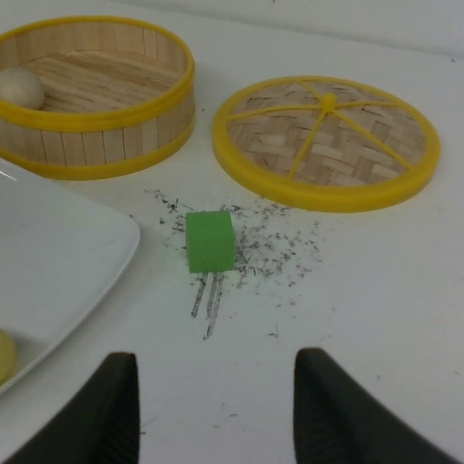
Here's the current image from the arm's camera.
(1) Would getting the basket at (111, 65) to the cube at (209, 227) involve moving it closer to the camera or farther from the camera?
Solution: closer
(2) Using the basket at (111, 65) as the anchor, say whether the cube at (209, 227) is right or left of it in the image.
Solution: right
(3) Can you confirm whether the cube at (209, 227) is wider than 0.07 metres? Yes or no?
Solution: No.
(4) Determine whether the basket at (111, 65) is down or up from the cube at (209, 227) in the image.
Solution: up
